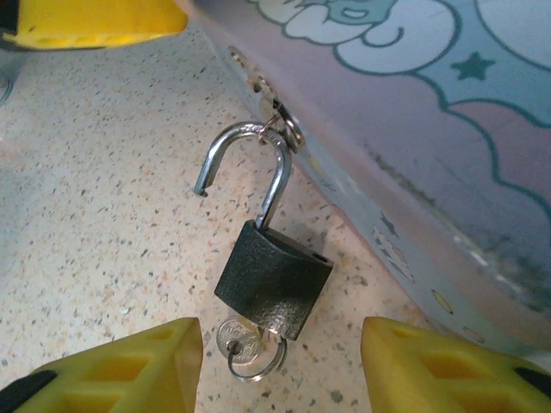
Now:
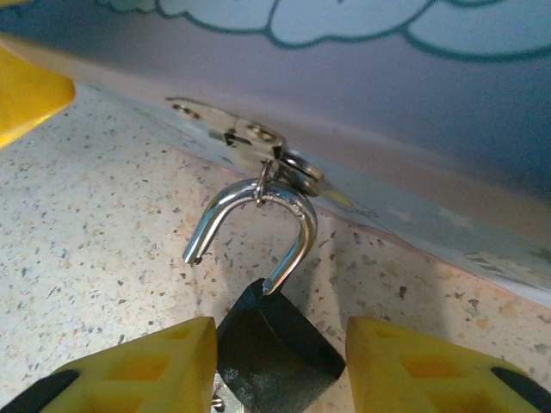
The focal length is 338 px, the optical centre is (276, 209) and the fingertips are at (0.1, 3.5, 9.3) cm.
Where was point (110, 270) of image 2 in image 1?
[151, 201]
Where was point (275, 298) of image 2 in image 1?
[267, 229]
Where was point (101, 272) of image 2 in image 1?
[144, 201]
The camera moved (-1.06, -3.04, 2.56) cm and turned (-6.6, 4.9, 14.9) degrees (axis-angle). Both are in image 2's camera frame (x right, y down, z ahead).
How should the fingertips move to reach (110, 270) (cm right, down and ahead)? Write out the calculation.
Same point in image 1: (151, 201)
Lens distortion: small
Corrected for the turn = (151, 201) rotated by (6.6, -4.9, -14.9) degrees = (114, 199)
Disparity in y = 199 - 270 = -71 px
Pixels from centre = 199 - 209 = -10 px
Depth = (focal length * move down - pixels from centre * move ahead) / disparity = (338 * (-3.04) - (-10) * 2.56) / (-71) = (-1027.52 - (-25.6)) / (-71) = -1001.92 / (-71) = 14.1 cm
Right of the camera = (x - centre x) * depth / focal length = (110 - 276) * 14.1 / 338 = -6.9 cm
Down from the camera = (y - centre y) * depth / focal length = (270 - 209) * 14.1 / 338 = 2.5 cm
From the fingertips = (right, down, depth) - fingertips = (-6.9, 2.5, 14.1) - (0.1, 3.5, 9.3) = (-7.0, -1.0, 4.8) cm
Between the fingers? no
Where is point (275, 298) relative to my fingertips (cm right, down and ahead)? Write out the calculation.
Same point in image 1: (267, 229)
Lens distortion: small
Corrected for the turn = (267, 229) rotated by (6.6, -4.9, -14.9) degrees = (239, 196)
Disparity in y = 196 - 298 = -102 px
Pixels from centre = 196 - 209 = -13 px
Depth = (focal length * move down - pixels from centre * move ahead) / disparity = (338 * (-3.04) - (-13) * 2.56) / (-102) = (-1027.52 - (-33.28)) / (-102) = -994.24 / (-102) = 9.7 cm
Right of the camera = (x - centre x) * depth / focal length = (275 - 276) * 9.7 / 338 = 0.0 cm
Down from the camera = (y - centre y) * depth / focal length = (298 - 209) * 9.7 / 338 = 2.6 cm
From the fingertips = (right, down, depth) - fingertips = (0.0, 2.6, 9.7) - (0.1, 3.5, 9.3) = (-0.1, -0.9, 0.4) cm
Between the fingers? maybe
